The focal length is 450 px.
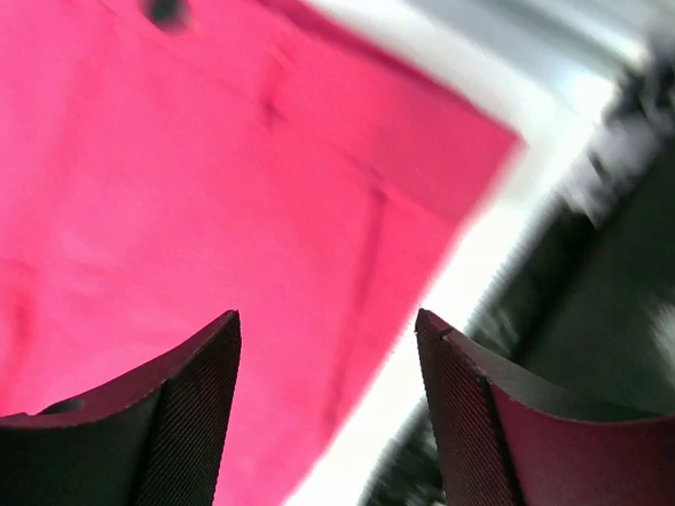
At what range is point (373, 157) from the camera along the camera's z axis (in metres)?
0.206

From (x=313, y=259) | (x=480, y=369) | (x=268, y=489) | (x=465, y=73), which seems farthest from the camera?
(x=268, y=489)

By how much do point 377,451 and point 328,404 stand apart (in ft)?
0.119

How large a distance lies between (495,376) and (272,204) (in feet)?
0.531

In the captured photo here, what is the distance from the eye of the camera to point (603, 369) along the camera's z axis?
0.538ft

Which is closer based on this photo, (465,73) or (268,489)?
(465,73)

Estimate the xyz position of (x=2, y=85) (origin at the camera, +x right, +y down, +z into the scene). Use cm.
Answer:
(-20.7, -10.4, 27.3)

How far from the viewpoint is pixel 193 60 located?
0.226 metres

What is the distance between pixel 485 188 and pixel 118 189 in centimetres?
20.5

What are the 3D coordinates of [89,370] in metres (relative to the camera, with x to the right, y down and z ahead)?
(-0.174, 0.083, 0.310)

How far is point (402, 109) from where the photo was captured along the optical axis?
0.646 ft

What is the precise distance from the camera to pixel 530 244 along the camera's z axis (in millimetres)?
189

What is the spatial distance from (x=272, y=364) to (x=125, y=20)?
202mm

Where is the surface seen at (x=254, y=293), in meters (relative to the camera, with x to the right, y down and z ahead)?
(-0.046, 0.023, 0.248)

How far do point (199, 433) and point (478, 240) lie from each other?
0.144 metres

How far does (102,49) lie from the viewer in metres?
0.243

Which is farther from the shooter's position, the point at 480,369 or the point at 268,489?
the point at 268,489

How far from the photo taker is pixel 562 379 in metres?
0.172

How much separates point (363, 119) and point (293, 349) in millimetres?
128

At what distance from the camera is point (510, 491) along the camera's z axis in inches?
2.81

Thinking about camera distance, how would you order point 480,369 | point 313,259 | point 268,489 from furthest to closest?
point 268,489 > point 313,259 > point 480,369

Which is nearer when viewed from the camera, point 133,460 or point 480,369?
point 133,460

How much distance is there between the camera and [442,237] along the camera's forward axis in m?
0.205
